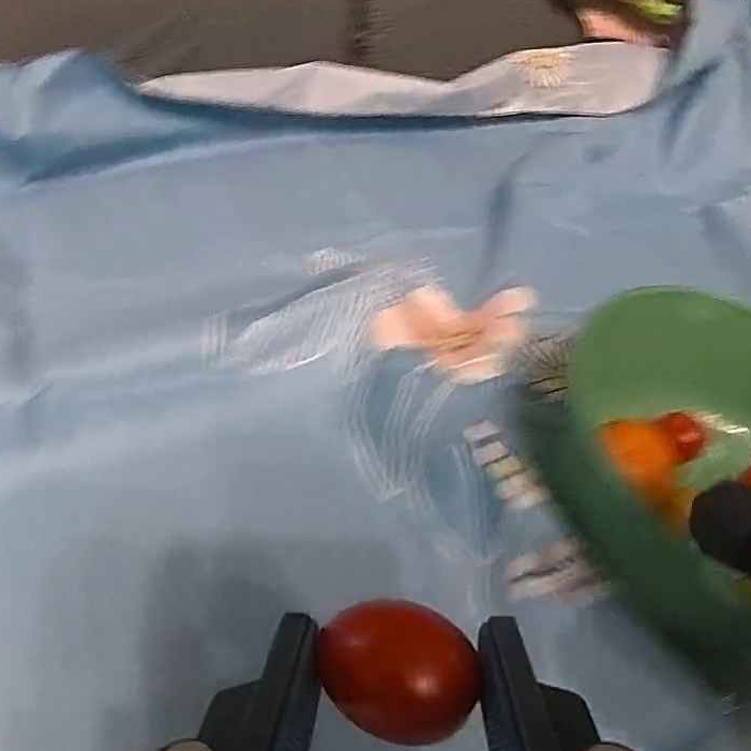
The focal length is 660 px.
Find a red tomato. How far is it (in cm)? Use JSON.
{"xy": [400, 673], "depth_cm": 10.5}
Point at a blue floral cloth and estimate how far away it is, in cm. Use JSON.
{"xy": [30, 414], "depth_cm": 24.6}
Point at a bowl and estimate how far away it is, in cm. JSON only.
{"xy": [736, 371], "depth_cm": 33.1}
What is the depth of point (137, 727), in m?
0.199
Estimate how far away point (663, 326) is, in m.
0.314
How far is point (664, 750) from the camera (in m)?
0.201
